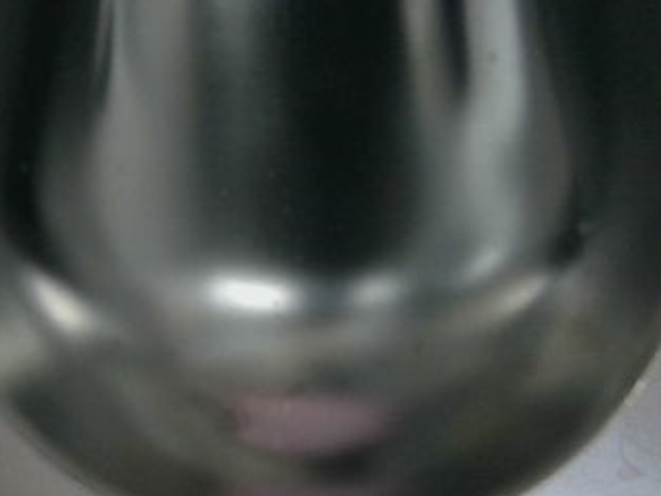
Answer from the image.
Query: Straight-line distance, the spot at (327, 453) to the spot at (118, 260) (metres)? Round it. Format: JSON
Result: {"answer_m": 0.03}
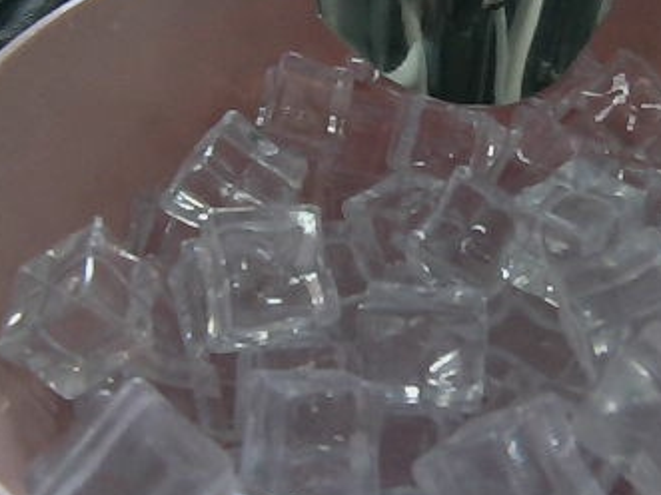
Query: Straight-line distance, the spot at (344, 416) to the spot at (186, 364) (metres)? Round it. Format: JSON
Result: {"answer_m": 0.03}
